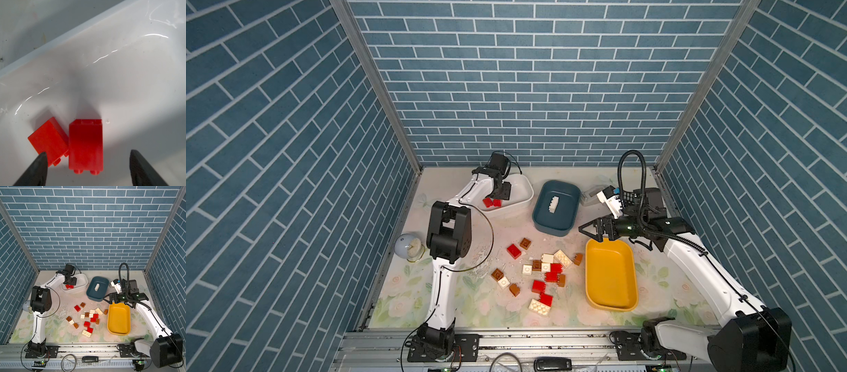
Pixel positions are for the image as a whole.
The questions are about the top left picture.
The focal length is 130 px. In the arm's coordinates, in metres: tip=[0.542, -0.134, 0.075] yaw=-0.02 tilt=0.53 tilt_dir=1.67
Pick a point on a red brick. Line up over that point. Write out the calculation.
Red brick: at (85, 143)
Going straight down, the gripper lands at: (89, 140)
Gap right in the image ≈ -0.004 m
Gap up in the image ≈ -0.003 m
Image right, in the arm's axes = (cos(yaw), sin(yaw)) = (cos(-0.02), sin(-0.02)) = (1.000, -0.020)
Image up, in the arm's axes = (-sin(yaw), cos(yaw)) = (0.020, 1.000)
Move = gap right * image right + gap up * image up = -0.004 * (1.000, -0.020) + (-0.003) * (0.020, 1.000) = (-0.004, -0.003) m
Target = tip + move = (0.542, -0.134) + (-0.004, -0.003) = (0.538, -0.137) m
Distance to move = sqrt((-0.004)^2 + (-0.003)^2) = 0.005 m
Lined up already (within 0.02 m)? 0.005 < 0.02, so yes
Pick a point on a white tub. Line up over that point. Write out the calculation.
White tub: at (157, 76)
Going straight down, the gripper lands at: (89, 140)
Gap right in the image ≈ 0.078 m
Gap up in the image ≈ 0.059 m
Image right, in the arm's axes = (cos(yaw), sin(yaw)) = (cos(-0.02), sin(-0.02)) = (1.000, -0.020)
Image up, in the arm's axes = (-sin(yaw), cos(yaw)) = (0.020, 1.000)
Move = gap right * image right + gap up * image up = 0.078 * (1.000, -0.020) + 0.059 * (0.020, 1.000) = (0.079, 0.057) m
Target = tip + move = (0.542, -0.134) + (0.079, 0.057) = (0.621, -0.077) m
Distance to move = sqrt(0.079^2 + 0.057^2) = 0.097 m
Lined up already (within 0.02 m)? 0.097 >= 0.02, so no
